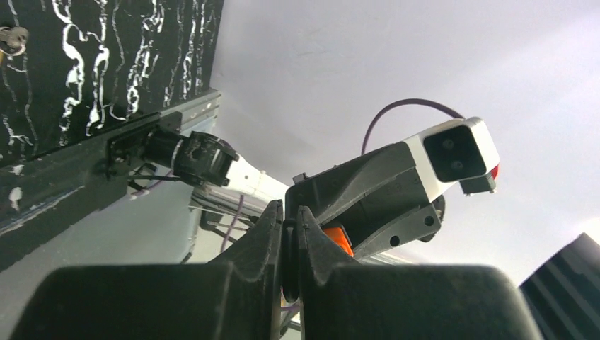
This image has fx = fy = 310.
The point at (374, 183) appears at a camera distance of 220 mm.
Measured point to point, the point at (374, 183) and the point at (586, 100) are 680 mm apart.
Relative to the camera, the point at (32, 68) sits at a depth of 287 mm.
The camera is separated from the point at (586, 100) by 612 mm.
Looking through the camera, the point at (533, 45) is about 593 mm away.
